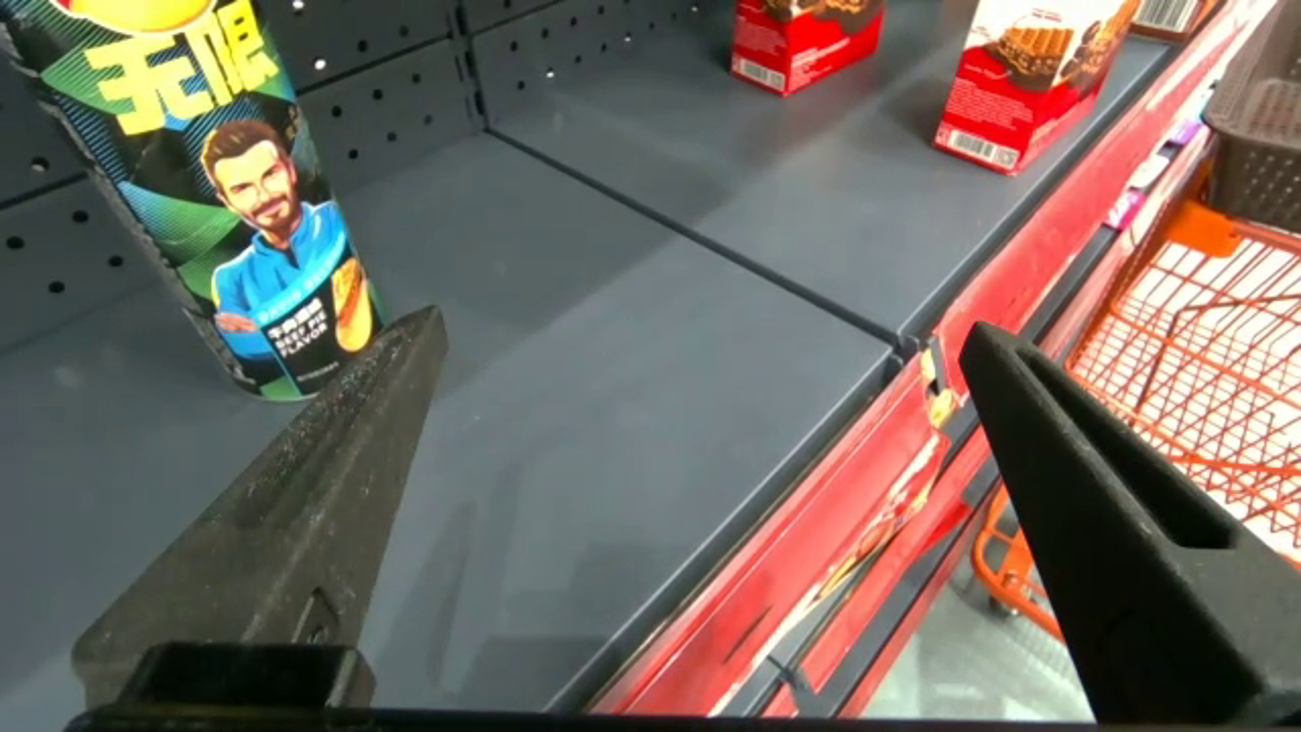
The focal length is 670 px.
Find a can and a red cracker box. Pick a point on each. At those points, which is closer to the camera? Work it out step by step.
Can: at (155, 72), depth ~ 18.9 cm
Red cracker box: at (801, 37), depth ~ 43.7 cm
Comparison: 18.9 < 43.7
Closer to the camera: can
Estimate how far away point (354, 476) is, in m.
0.088
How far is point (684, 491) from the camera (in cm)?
24.8
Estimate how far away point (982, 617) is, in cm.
108.6
